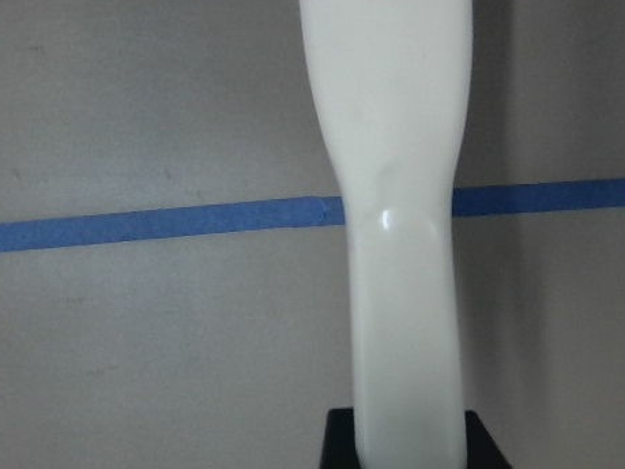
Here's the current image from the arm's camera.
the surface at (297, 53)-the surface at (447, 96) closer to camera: surface at (447, 96)
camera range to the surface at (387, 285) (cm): 13
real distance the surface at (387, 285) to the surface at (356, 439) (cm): 3
